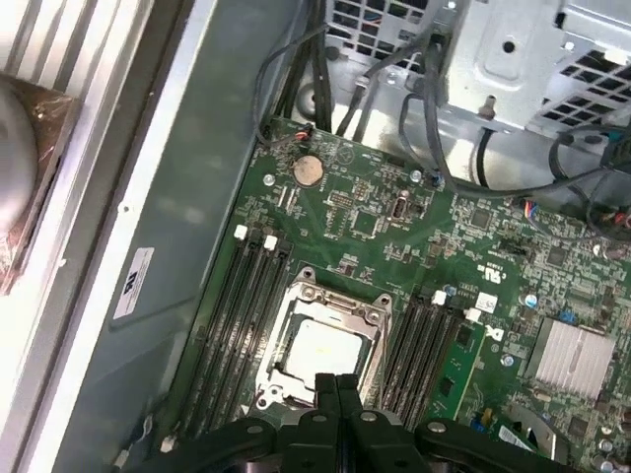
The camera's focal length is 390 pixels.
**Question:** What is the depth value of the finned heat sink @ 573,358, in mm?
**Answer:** approx. 255 millimeters

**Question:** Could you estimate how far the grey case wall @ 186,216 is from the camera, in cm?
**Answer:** approx. 19.4 centimeters

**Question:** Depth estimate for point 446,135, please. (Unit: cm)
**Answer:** approx. 28.3 centimeters

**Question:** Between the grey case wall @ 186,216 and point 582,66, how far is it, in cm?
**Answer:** approx. 22.5 centimeters

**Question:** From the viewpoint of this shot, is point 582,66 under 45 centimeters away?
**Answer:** yep

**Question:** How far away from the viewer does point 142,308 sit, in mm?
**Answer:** approx. 178 millimeters

